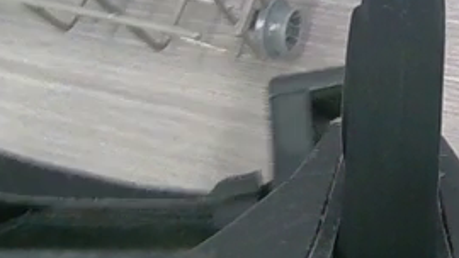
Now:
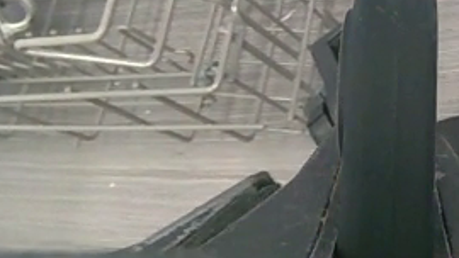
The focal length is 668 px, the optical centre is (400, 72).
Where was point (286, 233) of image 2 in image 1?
on the gripper
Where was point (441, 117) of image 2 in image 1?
hidden
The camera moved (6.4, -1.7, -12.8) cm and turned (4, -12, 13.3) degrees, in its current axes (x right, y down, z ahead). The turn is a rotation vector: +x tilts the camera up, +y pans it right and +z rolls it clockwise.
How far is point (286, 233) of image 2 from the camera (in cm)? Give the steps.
In image 1: it moves with the camera, so can't triangulate
Depth by eye ≈ 8.9 cm
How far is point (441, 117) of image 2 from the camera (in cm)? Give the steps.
In image 1: hidden, so can't triangulate
Depth by eye ≈ 50.3 cm
